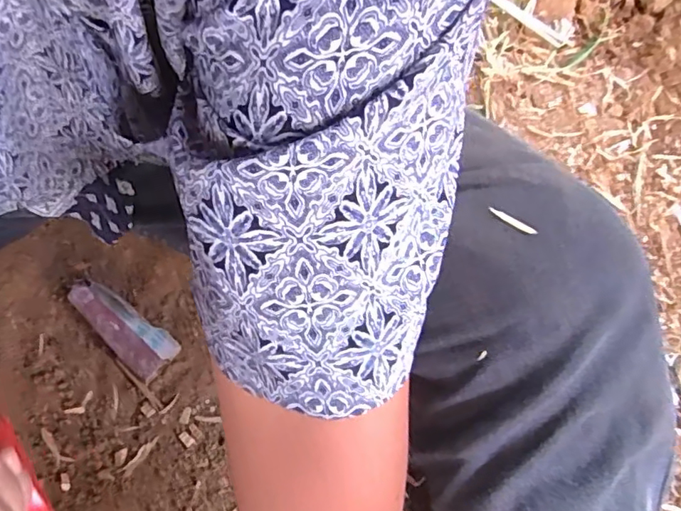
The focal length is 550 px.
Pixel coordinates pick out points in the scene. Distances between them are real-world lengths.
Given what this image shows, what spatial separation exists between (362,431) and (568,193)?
0.583 feet

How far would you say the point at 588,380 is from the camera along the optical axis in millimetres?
302

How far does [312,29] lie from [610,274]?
21.7 centimetres

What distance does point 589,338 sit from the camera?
0.966 feet

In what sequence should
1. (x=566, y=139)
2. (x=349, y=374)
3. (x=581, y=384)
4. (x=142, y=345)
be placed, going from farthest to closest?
(x=566, y=139) > (x=142, y=345) > (x=581, y=384) > (x=349, y=374)

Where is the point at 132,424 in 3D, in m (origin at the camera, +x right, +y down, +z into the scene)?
(-0.169, 0.137, 0.446)

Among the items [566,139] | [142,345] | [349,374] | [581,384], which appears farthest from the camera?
[566,139]

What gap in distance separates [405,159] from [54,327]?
0.41 metres

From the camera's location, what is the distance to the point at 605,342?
296 mm

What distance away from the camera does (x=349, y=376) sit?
207mm

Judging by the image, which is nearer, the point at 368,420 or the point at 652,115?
the point at 368,420

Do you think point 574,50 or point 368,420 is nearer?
point 368,420

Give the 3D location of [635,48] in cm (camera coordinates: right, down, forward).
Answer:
(34.3, -24.1, 63.6)

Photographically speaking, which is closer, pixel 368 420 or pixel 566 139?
pixel 368 420

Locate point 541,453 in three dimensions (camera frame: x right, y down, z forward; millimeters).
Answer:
(114, 113, 312)

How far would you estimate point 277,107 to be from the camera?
0.16m

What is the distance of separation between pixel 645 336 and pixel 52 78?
33.7 centimetres

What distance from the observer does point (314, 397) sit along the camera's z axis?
21.3cm

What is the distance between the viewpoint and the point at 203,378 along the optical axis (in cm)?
46.1

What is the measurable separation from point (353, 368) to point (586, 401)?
17.0 cm

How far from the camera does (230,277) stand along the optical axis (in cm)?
18.8

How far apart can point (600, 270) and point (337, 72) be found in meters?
0.20

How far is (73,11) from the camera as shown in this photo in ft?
0.67
